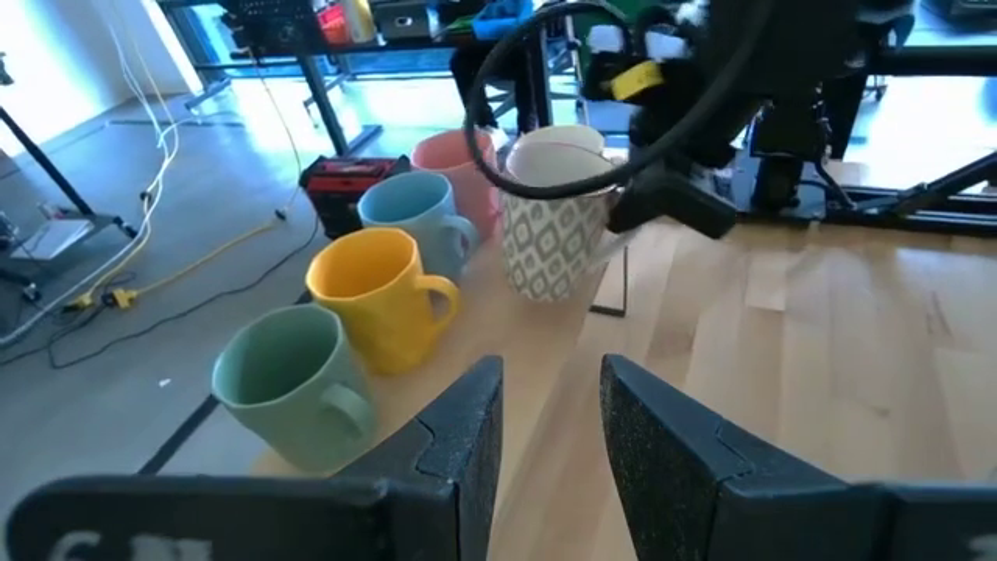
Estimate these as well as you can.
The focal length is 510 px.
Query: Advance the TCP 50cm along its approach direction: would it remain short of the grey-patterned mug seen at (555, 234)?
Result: no
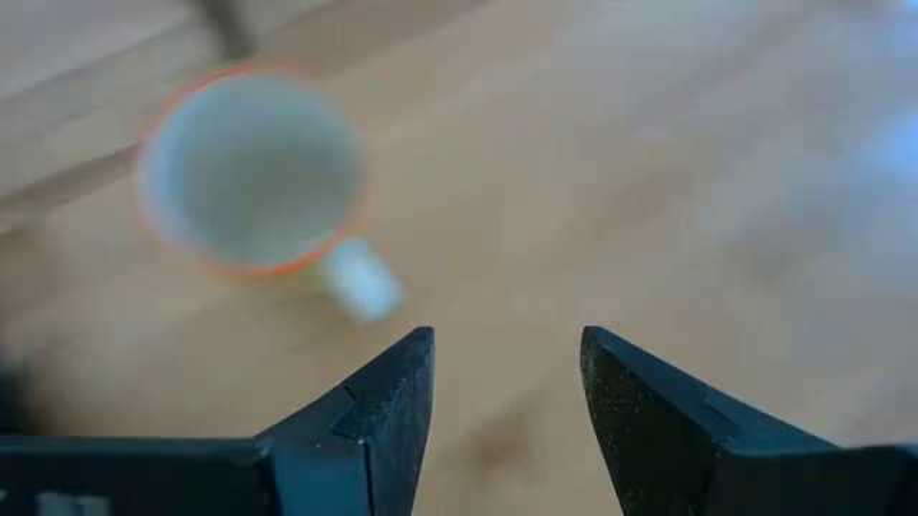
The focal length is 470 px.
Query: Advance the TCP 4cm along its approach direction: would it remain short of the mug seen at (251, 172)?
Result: yes
